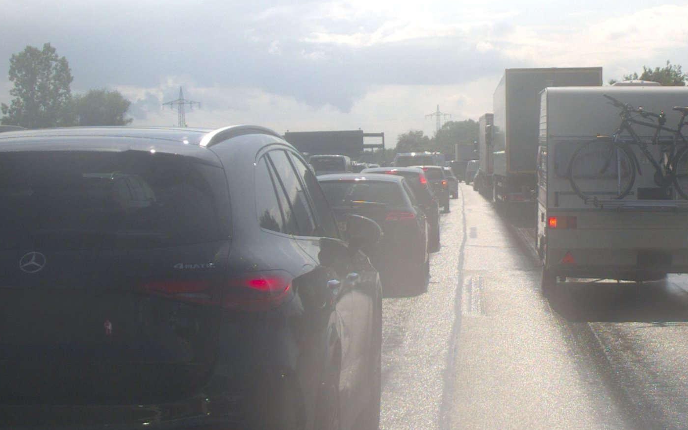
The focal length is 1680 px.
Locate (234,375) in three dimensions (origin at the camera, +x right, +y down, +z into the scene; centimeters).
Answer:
(-36, 51, 545)

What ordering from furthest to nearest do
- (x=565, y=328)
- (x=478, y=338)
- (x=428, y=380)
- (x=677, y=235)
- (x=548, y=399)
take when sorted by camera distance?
(x=677, y=235), (x=565, y=328), (x=478, y=338), (x=428, y=380), (x=548, y=399)

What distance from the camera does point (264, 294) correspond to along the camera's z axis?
544 cm

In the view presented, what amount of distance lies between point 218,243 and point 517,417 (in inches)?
190

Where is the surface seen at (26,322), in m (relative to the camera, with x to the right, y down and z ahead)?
(-1.03, 0.35, 5.49)

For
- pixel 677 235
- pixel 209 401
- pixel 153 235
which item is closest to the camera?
pixel 209 401

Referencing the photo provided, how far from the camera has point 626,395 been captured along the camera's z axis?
17.9m

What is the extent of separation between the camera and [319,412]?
565 cm

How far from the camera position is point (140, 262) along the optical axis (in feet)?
17.7

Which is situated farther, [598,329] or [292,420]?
[598,329]

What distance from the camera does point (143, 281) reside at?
18.0 ft

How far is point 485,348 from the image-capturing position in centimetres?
1377

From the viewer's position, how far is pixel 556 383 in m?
11.6

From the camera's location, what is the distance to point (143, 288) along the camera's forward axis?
5.53 metres

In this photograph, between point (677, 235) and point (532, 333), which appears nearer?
point (532, 333)

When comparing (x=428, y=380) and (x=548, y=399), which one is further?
(x=428, y=380)

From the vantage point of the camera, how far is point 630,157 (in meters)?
18.0

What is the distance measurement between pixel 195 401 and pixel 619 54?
39.4 m

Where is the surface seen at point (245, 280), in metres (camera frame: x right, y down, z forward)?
(-0.32, 0.21, 5.53)

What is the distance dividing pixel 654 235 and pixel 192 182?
1256 cm

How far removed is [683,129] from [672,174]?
490 millimetres

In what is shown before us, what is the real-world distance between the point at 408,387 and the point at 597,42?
33.4m

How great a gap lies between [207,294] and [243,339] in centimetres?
19
